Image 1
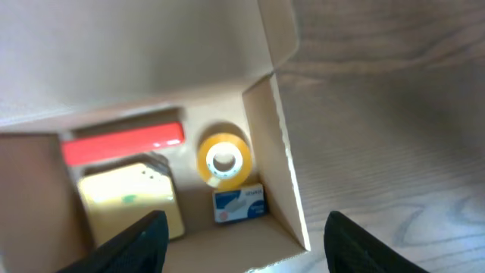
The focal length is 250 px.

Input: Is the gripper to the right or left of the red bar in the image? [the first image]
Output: right
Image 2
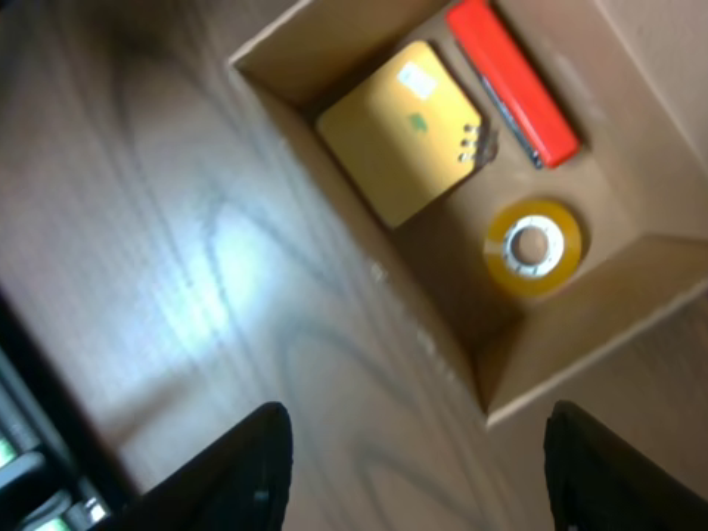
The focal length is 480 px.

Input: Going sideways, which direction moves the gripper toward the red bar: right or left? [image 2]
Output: right
